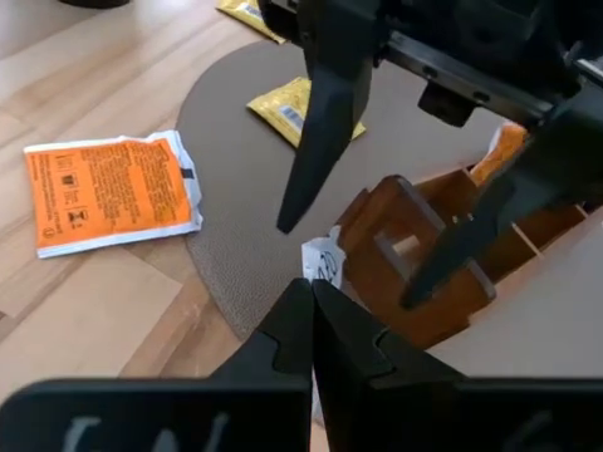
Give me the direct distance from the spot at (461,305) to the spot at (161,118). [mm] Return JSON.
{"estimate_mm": 195}
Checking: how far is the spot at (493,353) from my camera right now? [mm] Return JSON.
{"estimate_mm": 243}
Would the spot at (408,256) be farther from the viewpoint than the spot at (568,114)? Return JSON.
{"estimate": true}
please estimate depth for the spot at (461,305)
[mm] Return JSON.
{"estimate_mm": 180}
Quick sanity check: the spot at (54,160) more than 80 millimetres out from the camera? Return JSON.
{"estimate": true}
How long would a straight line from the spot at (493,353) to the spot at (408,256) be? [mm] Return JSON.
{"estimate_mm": 94}
